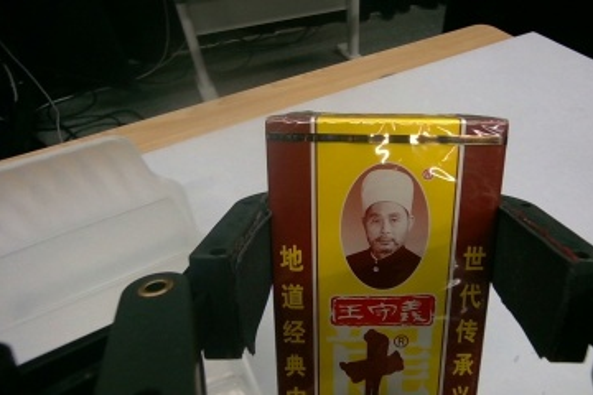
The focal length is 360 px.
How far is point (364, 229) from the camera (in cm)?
9.1
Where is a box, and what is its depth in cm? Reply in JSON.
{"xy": [386, 178], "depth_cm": 8.9}
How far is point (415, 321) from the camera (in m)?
0.10
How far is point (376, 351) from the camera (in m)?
0.10
